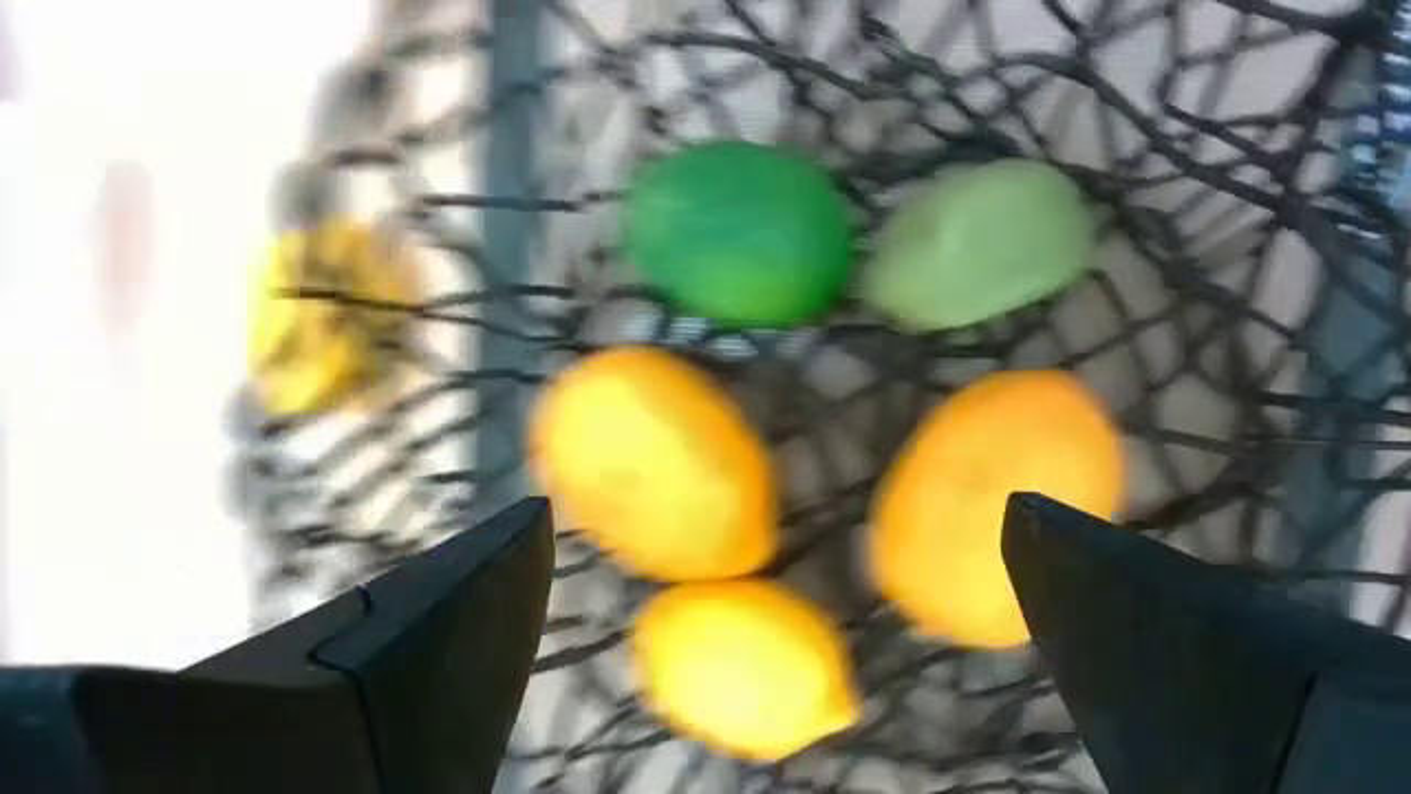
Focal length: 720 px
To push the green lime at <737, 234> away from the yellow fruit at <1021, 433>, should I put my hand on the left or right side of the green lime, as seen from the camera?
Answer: Right
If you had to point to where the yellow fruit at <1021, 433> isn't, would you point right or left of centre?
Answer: Left
